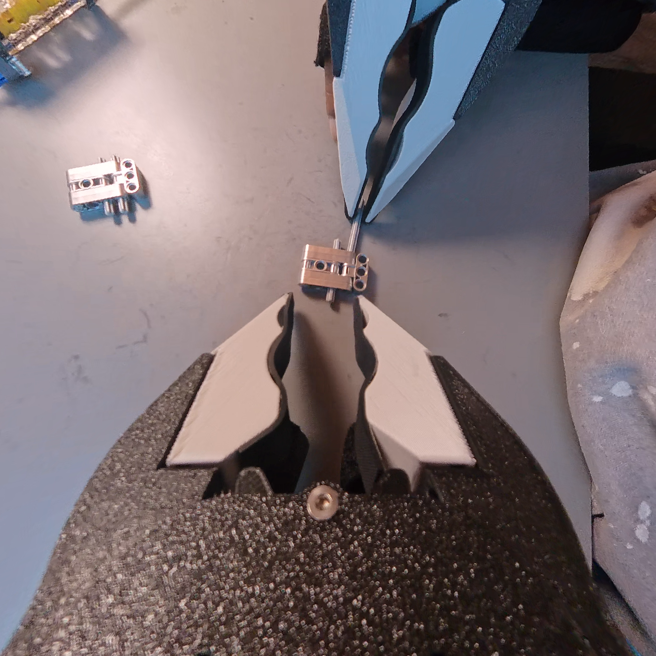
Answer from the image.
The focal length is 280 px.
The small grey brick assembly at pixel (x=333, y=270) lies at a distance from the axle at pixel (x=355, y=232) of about 29 mm.
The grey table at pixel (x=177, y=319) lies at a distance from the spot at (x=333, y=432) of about 106 mm.
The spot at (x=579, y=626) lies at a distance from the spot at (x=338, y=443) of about 109 mm.
